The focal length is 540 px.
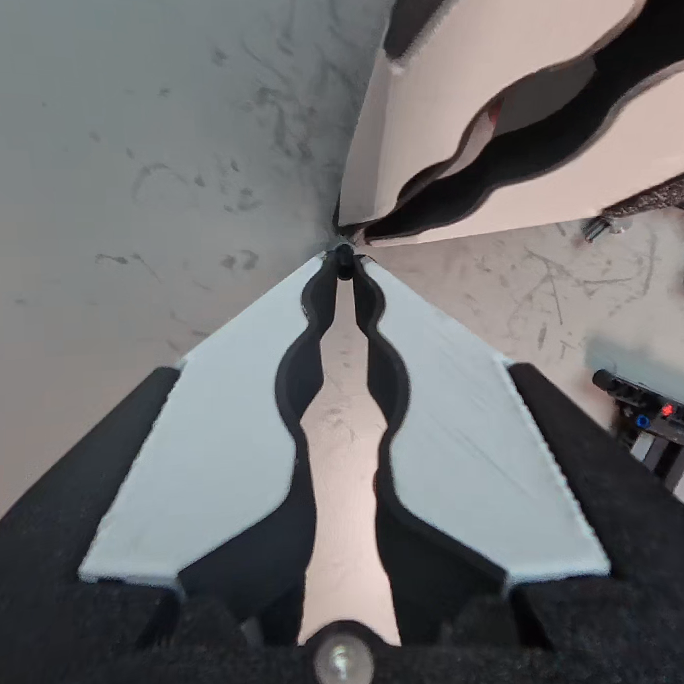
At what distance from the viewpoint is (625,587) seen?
6.4 cm

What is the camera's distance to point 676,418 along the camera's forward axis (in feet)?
0.684

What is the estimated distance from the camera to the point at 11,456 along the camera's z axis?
174 millimetres

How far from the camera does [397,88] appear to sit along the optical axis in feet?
0.333

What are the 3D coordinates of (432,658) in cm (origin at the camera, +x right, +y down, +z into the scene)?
(0.9, 3.0, 5.4)

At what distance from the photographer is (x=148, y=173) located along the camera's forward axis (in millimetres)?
145

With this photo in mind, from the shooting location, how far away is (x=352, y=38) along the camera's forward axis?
0.140 meters

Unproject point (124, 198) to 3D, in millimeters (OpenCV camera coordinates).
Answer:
(-59, -40, 147)

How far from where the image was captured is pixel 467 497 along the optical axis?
0.074m

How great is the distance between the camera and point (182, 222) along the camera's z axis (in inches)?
6.01

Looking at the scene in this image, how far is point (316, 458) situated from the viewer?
7.79 inches

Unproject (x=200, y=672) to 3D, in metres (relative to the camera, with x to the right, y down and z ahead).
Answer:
(-0.013, 0.031, 0.053)
